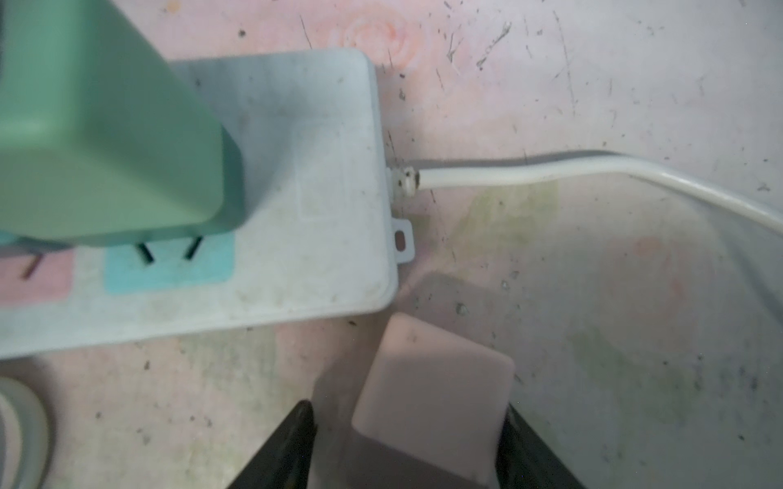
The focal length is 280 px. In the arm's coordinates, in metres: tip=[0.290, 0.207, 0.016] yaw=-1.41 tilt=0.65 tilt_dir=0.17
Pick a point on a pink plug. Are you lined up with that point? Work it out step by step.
Pink plug: pixel (432, 389)
Where the gripper would land if lowered vertically: (395, 413)
Gap right in the image ~ 0.011 m
Gap up in the image ~ 0.012 m
Image right, in the arm's axes = (cos(yaw), sin(yaw)) = (cos(-1.41), sin(-1.41)) = (0.160, -0.987)
Image up, in the arm's axes = (-sin(yaw), cos(yaw)) = (0.987, 0.160)
Move = gap right * image right + gap up * image up = 0.011 * (0.160, -0.987) + 0.012 * (0.987, 0.160) = (0.014, -0.009) m
Goal = tip + move = (0.290, 0.207) + (0.014, -0.009) = (0.304, 0.198) m
Length of the move = sqrt(0.014**2 + (-0.009)**2) = 0.017 m
Lined up (within 0.02 m)? 0.017 < 0.02, so yes
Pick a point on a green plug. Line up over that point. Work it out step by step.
Green plug: pixel (106, 126)
Where the gripper would land if lowered vertically: (395, 413)
Gap right in the image ~ -0.038 m
Gap up in the image ~ 0.056 m
Image right, in the arm's axes = (cos(yaw), sin(yaw)) = (cos(-1.41), sin(-1.41)) = (0.160, -0.987)
Image up, in the arm's axes = (-sin(yaw), cos(yaw)) = (0.987, 0.160)
Move = gap right * image right + gap up * image up = -0.038 * (0.160, -0.987) + 0.056 * (0.987, 0.160) = (0.049, 0.046) m
Goal = tip + move = (0.290, 0.207) + (0.049, 0.046) = (0.339, 0.253) m
Length of the move = sqrt(0.049**2 + 0.046**2) = 0.067 m
Lined up before moving (within 0.02 m)? 0.067 >= 0.02, so no
